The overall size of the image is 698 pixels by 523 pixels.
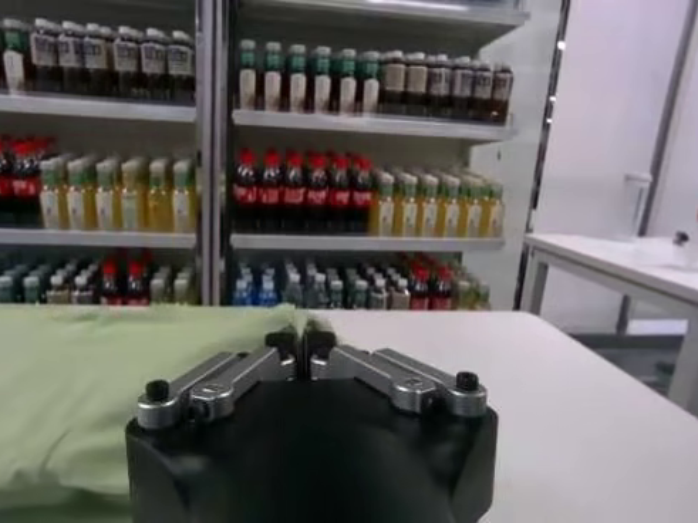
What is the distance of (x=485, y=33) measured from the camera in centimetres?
158.1

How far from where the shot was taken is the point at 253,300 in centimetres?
145.3

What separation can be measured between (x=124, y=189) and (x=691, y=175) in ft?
8.26

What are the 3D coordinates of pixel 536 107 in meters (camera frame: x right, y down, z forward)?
(0.594, -0.491, 1.530)

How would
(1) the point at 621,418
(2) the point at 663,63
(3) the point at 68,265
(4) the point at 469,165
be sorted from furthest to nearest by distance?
(2) the point at 663,63, (4) the point at 469,165, (3) the point at 68,265, (1) the point at 621,418

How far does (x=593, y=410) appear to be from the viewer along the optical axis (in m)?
0.45

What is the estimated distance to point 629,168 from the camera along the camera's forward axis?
2294 millimetres

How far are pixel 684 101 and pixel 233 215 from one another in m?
2.17

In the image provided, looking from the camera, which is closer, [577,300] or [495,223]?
[495,223]

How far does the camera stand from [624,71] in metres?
2.19

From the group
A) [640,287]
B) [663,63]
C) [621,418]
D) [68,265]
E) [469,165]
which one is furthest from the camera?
[663,63]

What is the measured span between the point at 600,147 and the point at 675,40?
552 mm

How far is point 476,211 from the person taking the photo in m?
1.53

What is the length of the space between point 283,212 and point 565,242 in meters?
0.79

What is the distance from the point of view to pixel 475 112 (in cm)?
152.1

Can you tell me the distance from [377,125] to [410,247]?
38.9 cm

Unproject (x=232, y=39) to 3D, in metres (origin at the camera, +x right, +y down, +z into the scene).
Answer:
(-0.320, -0.607, 1.248)

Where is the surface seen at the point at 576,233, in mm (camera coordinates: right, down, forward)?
(1089, -133, 2323)

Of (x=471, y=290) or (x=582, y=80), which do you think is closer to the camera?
(x=471, y=290)

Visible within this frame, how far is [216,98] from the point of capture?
1228mm

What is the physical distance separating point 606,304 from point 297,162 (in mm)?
1863

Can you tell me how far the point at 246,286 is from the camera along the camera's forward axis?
1.44 metres

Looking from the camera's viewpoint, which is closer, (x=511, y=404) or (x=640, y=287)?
(x=511, y=404)
